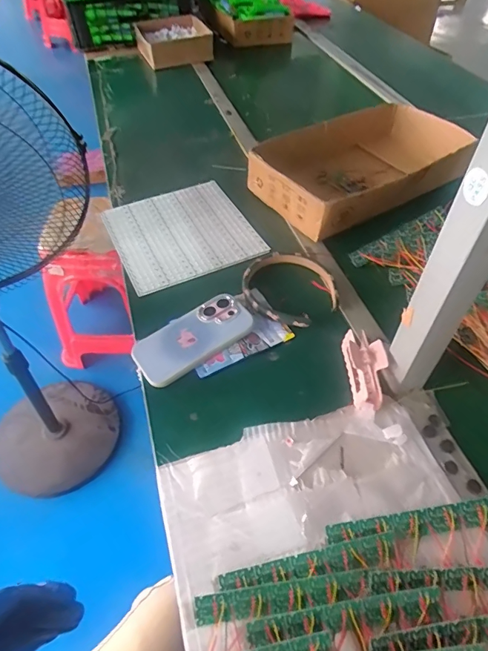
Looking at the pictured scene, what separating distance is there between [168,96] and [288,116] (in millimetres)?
621

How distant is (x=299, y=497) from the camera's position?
1.493ft

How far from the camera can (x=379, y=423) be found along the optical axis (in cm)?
50.6

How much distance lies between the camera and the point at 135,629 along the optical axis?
521 mm

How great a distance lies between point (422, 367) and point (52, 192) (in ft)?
1.85

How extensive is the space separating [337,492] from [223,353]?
0.22 metres

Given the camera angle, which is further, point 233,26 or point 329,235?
point 233,26

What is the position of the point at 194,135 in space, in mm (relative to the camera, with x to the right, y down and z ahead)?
(-115, -444, 994)

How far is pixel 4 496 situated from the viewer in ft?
3.80

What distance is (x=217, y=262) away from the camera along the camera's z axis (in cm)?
69.0

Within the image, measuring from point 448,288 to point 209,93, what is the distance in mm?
913

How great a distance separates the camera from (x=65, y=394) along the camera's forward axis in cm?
127.8

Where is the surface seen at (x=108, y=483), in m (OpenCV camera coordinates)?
(-0.365, 0.427, 1.149)

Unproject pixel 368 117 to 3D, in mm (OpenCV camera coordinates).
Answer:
(270, -449, 920)

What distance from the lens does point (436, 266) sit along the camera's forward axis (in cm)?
40.3

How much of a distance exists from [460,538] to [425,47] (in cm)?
217.5

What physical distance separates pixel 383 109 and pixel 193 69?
0.57m

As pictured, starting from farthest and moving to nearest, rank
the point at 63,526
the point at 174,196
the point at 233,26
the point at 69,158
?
the point at 233,26 > the point at 63,526 > the point at 174,196 > the point at 69,158

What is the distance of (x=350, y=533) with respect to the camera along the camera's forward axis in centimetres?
42.0

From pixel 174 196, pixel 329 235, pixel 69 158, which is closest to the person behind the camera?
pixel 69 158

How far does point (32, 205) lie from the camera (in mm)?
644

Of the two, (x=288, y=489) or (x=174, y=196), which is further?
(x=174, y=196)
